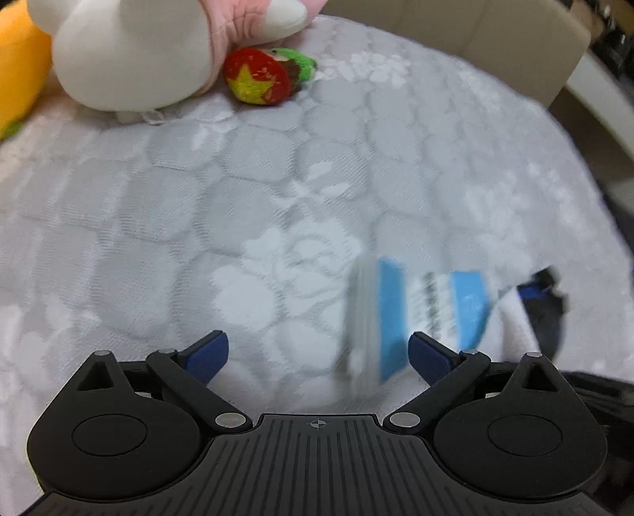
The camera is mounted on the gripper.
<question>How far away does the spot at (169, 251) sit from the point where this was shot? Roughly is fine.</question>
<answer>About 7 inches</answer>
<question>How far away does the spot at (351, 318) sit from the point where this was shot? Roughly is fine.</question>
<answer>About 7 inches</answer>
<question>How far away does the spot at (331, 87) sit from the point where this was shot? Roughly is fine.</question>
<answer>About 11 inches</answer>
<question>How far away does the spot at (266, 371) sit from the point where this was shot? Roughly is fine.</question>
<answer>About 6 inches</answer>
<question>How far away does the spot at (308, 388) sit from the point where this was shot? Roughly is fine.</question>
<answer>About 6 inches</answer>
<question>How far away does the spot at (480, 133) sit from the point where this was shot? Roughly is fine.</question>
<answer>About 13 inches</answer>
